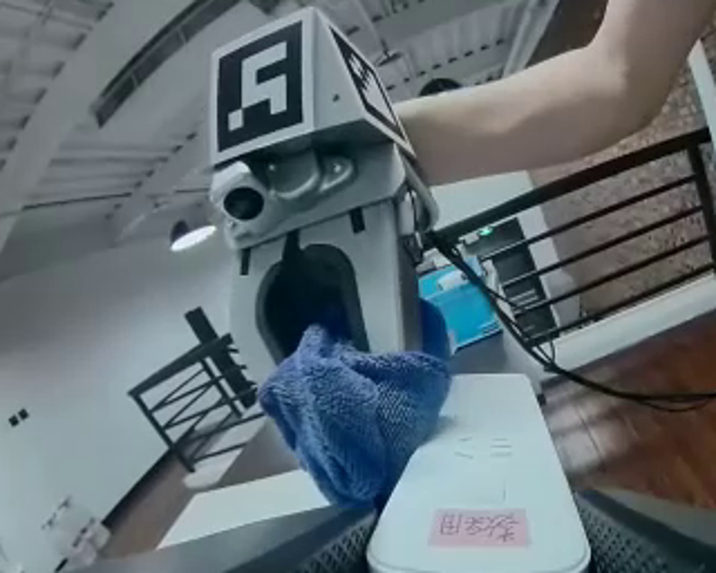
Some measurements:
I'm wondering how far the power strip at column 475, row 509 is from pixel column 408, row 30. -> Around 3620 mm
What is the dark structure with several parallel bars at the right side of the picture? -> A metal railing.
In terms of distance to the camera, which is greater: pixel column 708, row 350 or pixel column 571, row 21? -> Pixel column 571, row 21
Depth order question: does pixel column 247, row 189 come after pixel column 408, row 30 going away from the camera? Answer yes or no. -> No
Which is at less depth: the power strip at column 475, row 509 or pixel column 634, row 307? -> The power strip at column 475, row 509
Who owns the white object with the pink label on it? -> Can't tell from the photo.
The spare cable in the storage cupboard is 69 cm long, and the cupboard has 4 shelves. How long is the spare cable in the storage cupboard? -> The spare cable is 69 cm long.
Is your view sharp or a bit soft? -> The image is a bit soft and grainy, with blurry background details.
